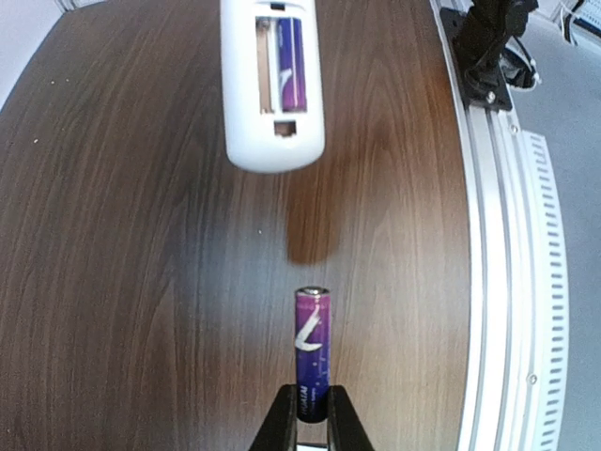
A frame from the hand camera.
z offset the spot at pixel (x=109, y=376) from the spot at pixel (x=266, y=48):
11.8 centimetres
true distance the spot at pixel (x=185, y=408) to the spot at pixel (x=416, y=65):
44.2 centimetres
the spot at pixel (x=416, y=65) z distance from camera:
33.5 centimetres
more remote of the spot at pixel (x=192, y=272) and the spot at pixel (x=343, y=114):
the spot at pixel (x=343, y=114)
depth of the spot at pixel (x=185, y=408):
23.2 centimetres
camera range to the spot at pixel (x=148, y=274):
26.3 centimetres
